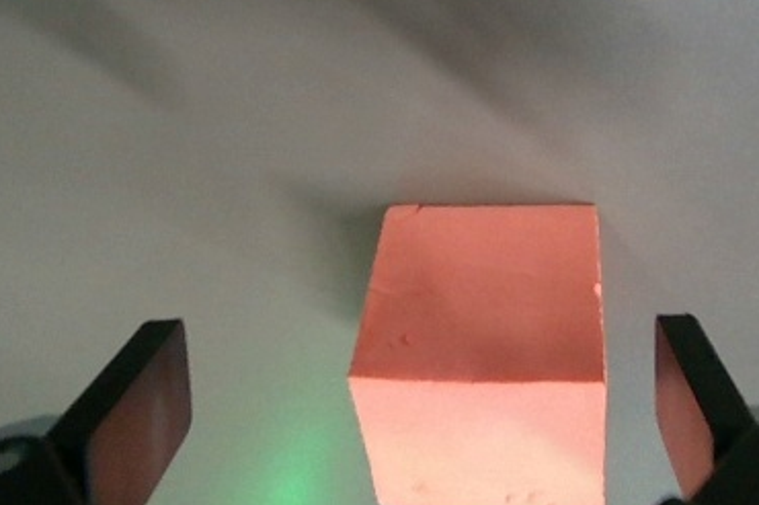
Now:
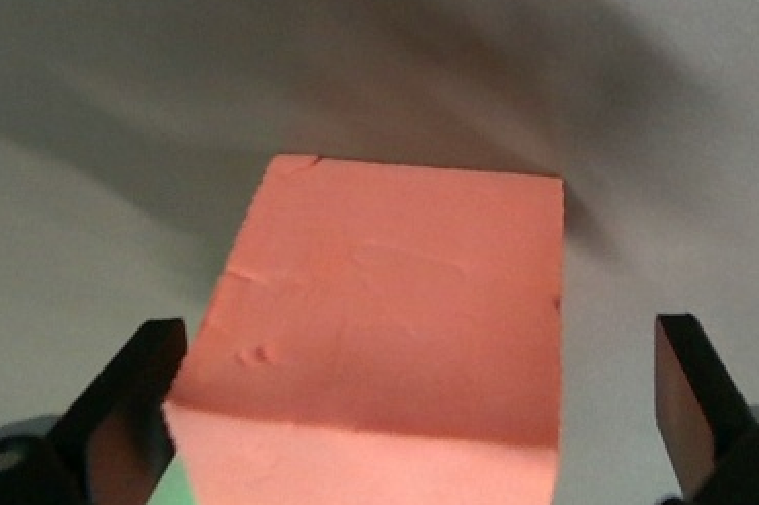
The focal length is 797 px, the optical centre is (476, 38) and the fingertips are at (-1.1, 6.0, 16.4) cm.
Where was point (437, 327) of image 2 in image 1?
[518, 314]
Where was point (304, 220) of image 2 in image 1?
[417, 250]
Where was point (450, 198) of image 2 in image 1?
[523, 225]
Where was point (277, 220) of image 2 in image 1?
[399, 252]
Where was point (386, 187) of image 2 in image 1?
[471, 223]
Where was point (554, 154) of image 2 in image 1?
[588, 184]
